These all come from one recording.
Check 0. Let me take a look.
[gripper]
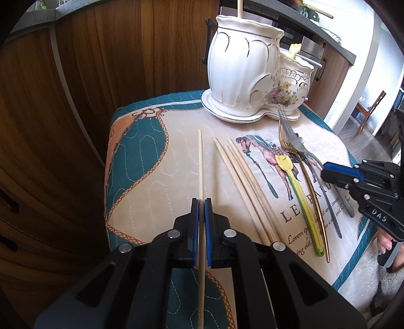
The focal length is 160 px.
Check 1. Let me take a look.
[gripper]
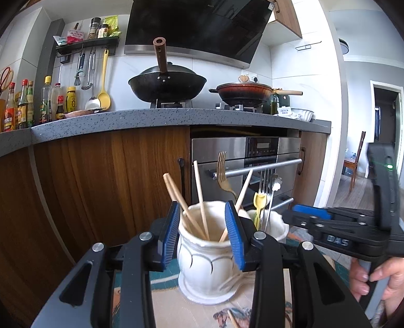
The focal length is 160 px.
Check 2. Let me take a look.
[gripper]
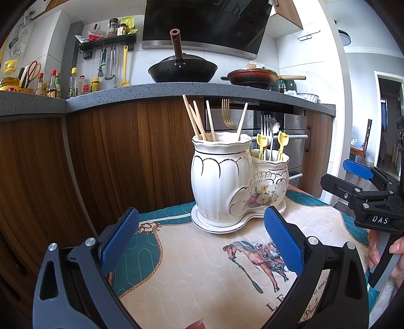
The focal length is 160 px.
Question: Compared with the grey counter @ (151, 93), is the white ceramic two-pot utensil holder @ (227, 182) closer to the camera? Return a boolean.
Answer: true

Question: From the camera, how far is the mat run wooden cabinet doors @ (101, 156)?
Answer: 41.4 cm

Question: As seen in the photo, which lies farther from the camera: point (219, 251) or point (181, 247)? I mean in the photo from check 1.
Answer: point (181, 247)

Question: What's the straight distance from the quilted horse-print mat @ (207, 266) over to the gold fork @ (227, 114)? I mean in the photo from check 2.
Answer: 25.2 cm

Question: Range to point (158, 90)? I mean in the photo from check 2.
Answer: 39.5 cm

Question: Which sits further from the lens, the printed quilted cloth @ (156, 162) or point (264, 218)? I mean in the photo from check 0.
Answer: the printed quilted cloth @ (156, 162)

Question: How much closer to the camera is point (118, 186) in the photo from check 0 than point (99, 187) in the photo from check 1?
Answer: 21.3 cm

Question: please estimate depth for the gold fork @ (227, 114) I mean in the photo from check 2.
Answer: 27.3 cm

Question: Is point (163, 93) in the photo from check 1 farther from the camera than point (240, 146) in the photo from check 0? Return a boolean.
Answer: true

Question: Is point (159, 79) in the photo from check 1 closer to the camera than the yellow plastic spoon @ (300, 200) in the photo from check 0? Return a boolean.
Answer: false

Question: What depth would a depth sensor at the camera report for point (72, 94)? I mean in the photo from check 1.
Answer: 59.2 cm

